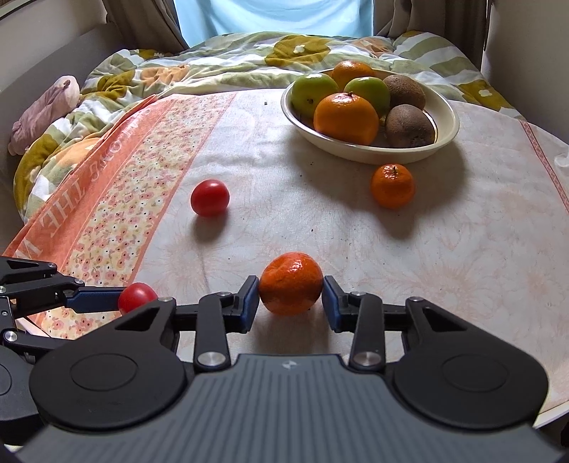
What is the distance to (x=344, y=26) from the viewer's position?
119.3 cm

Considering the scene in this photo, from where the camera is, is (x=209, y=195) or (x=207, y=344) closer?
(x=207, y=344)

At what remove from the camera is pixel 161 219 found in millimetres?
230

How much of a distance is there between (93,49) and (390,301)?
5.648ft

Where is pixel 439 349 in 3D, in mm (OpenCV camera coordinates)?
(38, 33, 53)

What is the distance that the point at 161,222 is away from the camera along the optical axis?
0.750 feet

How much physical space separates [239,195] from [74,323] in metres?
0.200

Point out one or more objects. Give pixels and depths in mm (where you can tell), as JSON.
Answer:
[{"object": "rumpled quilt", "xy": [219, 68], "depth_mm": 897}, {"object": "pinkish soft toy", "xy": [45, 106]}, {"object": "light blue curtain", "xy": [273, 16], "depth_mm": 1202}, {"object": "white tablecloth", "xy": [443, 249], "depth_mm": 182}]

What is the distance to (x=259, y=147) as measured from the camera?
279mm

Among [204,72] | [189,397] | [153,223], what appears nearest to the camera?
[189,397]

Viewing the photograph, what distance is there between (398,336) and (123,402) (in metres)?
0.147

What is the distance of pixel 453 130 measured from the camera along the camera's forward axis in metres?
0.218

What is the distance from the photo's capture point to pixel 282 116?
315mm

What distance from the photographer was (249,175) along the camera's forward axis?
0.253 meters

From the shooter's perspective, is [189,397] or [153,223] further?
[153,223]

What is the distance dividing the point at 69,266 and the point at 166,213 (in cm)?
13.0

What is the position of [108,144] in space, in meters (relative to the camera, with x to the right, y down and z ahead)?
(-0.262, -0.108, 0.312)

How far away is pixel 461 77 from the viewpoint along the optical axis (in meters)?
0.740
